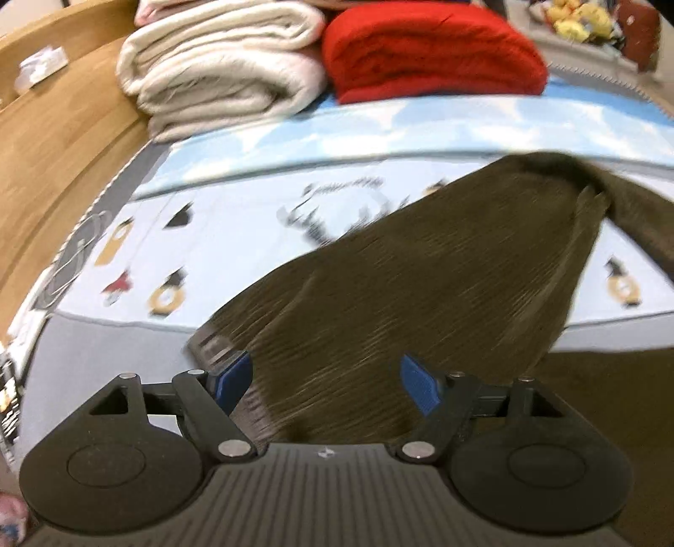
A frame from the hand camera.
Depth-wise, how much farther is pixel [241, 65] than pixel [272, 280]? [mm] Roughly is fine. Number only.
233
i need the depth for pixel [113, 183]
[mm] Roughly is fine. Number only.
721
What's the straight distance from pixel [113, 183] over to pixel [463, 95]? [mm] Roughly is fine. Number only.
972
